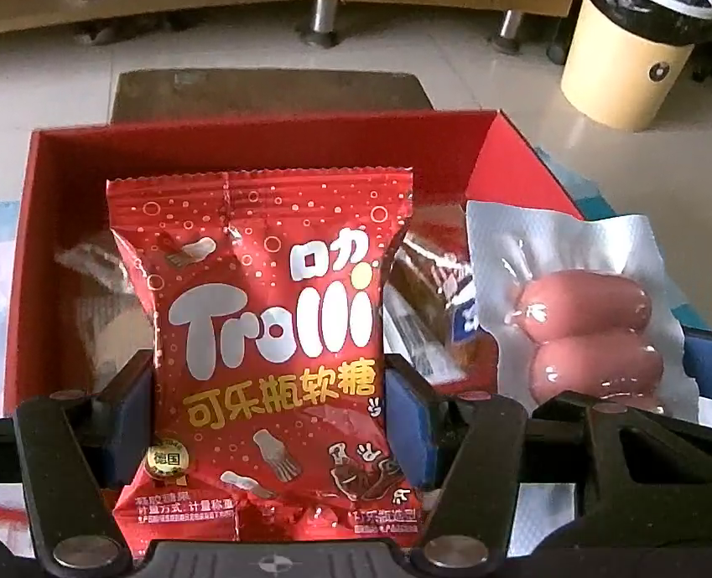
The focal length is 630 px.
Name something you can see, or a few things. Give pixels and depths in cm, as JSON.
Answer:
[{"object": "red box", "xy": [260, 152], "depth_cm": 34.4}, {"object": "yellow waste bin", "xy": [641, 34], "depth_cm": 89.0}, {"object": "red Trolli gummy packet", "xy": [268, 353], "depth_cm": 14.5}]

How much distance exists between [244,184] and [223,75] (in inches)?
16.01

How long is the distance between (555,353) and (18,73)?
0.98 metres

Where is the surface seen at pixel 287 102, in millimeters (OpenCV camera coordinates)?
(-56, -155, 505)

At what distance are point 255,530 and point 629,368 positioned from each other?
0.308 feet

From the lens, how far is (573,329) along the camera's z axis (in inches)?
5.64

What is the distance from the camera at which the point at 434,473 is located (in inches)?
4.27

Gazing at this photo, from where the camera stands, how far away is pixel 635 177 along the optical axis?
0.98m

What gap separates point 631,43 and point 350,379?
0.99 m

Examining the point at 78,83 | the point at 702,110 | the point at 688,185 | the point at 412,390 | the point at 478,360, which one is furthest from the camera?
the point at 702,110

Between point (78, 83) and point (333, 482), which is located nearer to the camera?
point (333, 482)

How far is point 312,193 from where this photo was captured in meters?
0.15

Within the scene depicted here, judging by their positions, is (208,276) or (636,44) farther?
(636,44)

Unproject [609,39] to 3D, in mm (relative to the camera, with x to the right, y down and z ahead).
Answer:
(439, -404, 940)

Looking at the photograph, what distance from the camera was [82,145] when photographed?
0.999ft

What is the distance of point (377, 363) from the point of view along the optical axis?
14.9 cm

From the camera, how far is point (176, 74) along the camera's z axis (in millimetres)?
504

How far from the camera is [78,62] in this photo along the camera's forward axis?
895 mm
